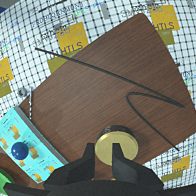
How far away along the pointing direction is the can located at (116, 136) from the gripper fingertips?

12.8 cm

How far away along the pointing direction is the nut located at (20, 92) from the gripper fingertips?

16.9 cm

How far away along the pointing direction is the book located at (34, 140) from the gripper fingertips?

15.1 cm

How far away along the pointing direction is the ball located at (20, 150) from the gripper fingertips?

11.8 cm

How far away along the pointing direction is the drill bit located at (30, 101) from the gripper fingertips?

16.7 cm

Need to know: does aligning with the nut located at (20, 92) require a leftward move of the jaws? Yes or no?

yes

